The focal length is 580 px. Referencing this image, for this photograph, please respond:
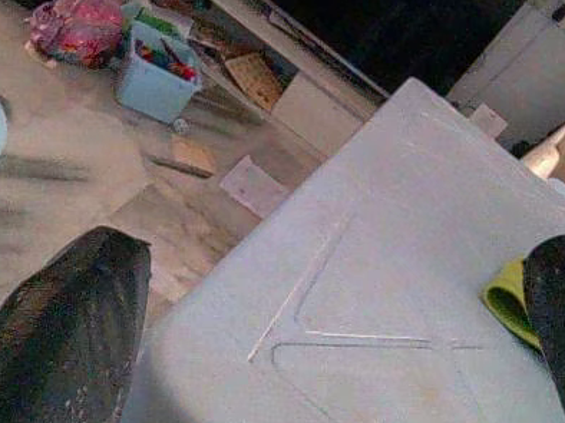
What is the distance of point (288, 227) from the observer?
0.769ft

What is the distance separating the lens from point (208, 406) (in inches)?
5.81

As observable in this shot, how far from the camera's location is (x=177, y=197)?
5.169 feet

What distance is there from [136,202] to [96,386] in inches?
55.93

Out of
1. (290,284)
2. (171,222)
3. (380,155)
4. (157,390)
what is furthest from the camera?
(171,222)

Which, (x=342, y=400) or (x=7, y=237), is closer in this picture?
(x=342, y=400)

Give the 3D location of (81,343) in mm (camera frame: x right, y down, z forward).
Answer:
(-25, 16, 71)

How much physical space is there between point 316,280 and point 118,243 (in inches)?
5.32

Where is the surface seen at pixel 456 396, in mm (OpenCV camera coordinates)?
(69, 73, 227)

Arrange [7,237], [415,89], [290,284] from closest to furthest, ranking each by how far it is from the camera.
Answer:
[290,284], [415,89], [7,237]

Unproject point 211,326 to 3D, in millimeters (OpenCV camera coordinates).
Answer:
(-21, 33, 170)

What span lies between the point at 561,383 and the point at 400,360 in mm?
134

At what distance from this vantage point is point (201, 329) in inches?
6.59

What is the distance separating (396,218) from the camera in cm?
34.7

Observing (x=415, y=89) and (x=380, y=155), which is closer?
(x=380, y=155)

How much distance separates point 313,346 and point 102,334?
4.83 inches

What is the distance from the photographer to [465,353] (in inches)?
10.11

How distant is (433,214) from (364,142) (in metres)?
0.080

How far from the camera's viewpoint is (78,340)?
2.80 inches

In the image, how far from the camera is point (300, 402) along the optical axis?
0.168 meters

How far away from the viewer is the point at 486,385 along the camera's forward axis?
0.817 feet

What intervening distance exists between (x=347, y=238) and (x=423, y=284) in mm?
52

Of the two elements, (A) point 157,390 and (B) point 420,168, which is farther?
(B) point 420,168
